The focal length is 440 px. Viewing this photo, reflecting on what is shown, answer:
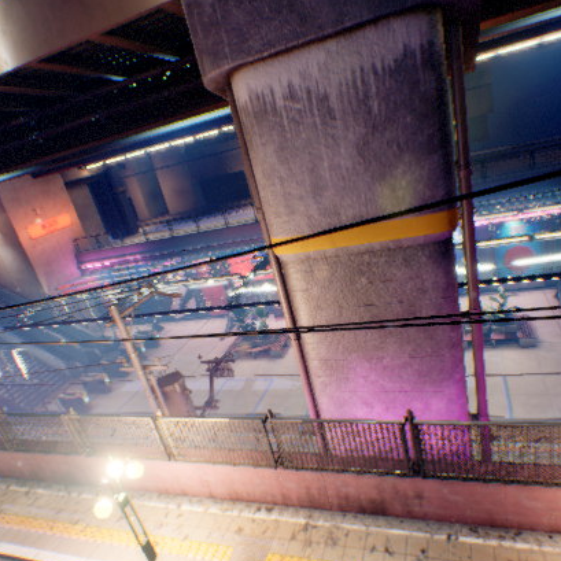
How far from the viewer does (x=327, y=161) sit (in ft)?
24.2

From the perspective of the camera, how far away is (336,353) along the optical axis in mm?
8766

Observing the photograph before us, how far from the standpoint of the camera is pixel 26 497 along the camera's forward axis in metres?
10.8

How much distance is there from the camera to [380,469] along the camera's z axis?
24.4ft

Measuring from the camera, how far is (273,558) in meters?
7.52

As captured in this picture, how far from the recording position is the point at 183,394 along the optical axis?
1248 centimetres

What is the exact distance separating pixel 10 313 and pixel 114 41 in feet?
104

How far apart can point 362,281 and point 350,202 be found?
1.47 m

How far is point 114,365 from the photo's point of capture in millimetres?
29936

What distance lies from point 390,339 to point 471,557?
3.80m

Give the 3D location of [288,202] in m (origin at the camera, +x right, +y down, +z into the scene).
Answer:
(0.14, -1.34, 7.85)

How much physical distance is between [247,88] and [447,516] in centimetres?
798

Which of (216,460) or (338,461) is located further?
(216,460)

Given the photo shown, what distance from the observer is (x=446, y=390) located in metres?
8.31

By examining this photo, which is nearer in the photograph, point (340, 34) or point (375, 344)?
point (340, 34)

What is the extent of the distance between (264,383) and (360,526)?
56.7 ft

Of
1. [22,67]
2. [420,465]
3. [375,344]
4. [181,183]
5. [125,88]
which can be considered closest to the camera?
[420,465]

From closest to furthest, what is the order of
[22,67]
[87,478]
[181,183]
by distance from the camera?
[22,67], [87,478], [181,183]

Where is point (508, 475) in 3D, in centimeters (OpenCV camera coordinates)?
(354, 305, 663)

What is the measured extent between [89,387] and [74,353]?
6.28 m

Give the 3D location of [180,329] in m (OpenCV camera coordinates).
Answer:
(-8.24, 4.19, 35.81)

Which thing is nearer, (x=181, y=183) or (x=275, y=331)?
(x=275, y=331)

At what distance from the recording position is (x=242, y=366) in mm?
27317
